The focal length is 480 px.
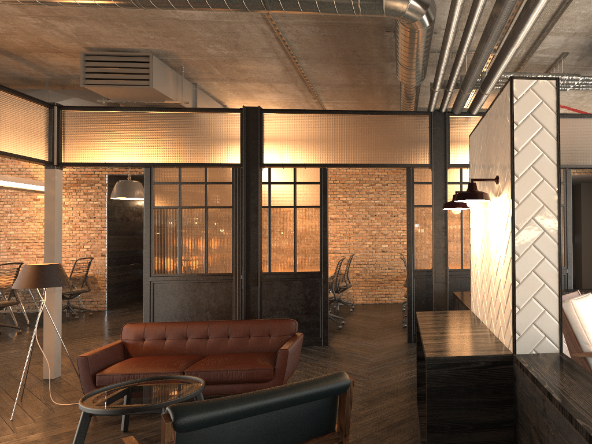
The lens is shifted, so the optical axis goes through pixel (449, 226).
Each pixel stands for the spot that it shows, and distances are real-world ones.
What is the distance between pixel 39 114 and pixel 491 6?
14.6ft

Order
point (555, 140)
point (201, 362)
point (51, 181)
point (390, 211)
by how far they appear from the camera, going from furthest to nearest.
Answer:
point (390, 211)
point (51, 181)
point (201, 362)
point (555, 140)

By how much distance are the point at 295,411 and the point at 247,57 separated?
3766mm

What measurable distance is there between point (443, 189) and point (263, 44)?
2.22 meters

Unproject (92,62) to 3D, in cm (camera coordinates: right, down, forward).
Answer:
(-320, -147, 432)

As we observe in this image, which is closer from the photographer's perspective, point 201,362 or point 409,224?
point 201,362

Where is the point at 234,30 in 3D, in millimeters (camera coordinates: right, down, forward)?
(-1787, -1630, 4002)

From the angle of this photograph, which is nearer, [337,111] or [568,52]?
[568,52]

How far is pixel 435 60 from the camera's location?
4.74 m

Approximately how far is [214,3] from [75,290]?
7975 mm

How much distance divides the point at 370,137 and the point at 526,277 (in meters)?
3.41

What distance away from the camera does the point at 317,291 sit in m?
6.11

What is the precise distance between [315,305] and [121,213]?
20.9 feet

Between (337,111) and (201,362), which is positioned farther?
(337,111)

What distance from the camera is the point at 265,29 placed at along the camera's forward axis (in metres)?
3.98

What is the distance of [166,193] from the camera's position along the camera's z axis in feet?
19.5

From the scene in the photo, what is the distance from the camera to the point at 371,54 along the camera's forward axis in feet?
14.9

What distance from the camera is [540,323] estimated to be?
2228mm

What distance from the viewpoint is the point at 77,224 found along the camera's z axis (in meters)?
9.31

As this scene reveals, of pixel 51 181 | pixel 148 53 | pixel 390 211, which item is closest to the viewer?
pixel 148 53

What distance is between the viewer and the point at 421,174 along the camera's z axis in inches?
247

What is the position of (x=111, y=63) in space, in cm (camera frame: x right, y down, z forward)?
(-304, -147, 433)

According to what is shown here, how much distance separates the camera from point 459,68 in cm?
387
